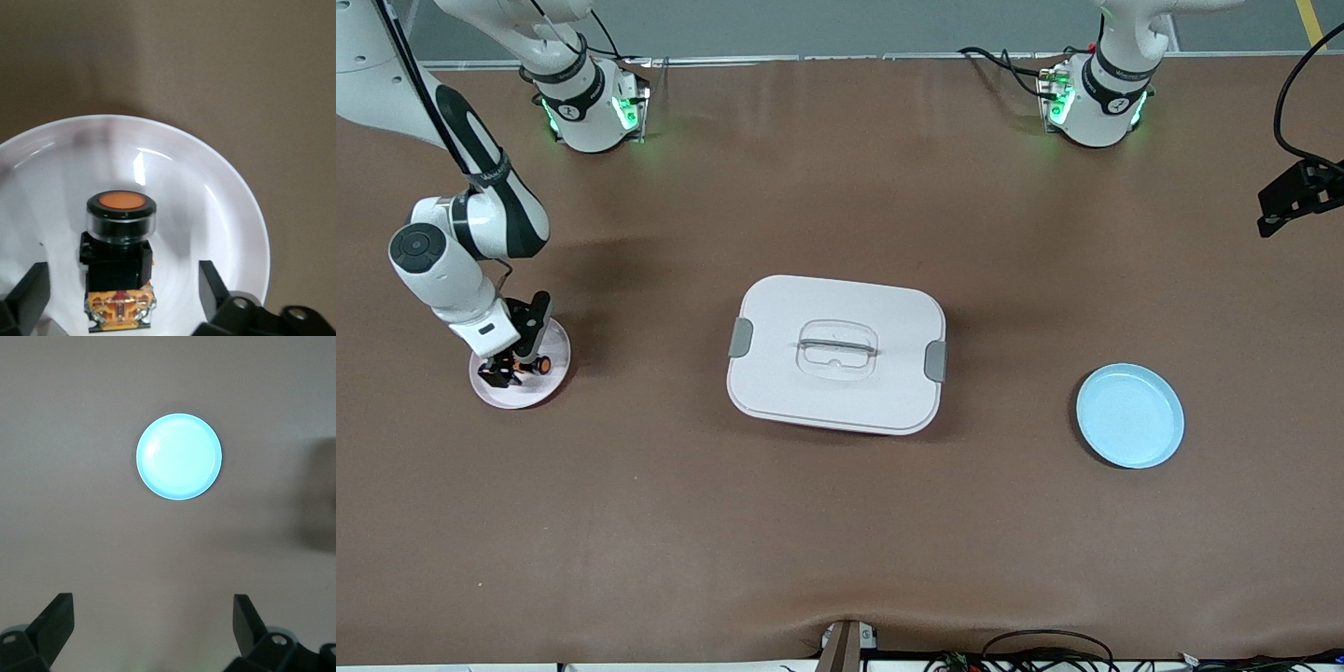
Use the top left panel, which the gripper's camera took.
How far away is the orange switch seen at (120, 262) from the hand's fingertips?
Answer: 0.038 m.
